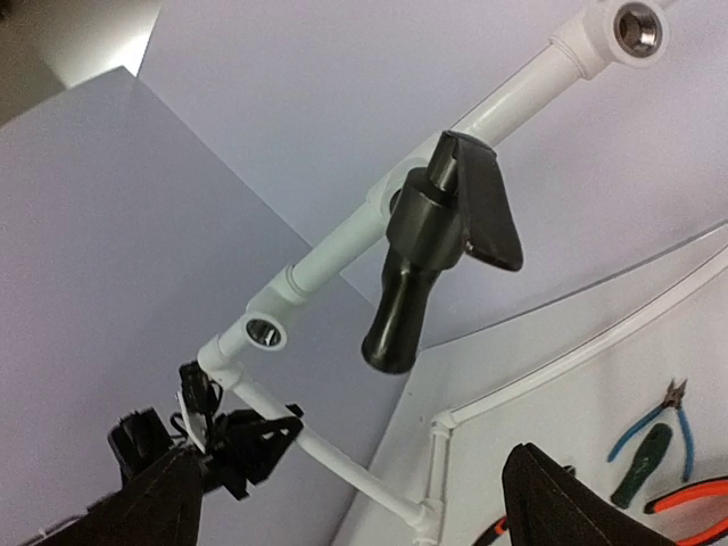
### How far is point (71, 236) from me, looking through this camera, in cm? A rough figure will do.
53

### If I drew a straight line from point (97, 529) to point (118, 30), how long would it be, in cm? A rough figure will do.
118

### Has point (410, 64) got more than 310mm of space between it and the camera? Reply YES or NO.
YES.

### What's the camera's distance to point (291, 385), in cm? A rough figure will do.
68

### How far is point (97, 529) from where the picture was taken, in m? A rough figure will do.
0.05

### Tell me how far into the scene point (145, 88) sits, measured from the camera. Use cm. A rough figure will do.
72

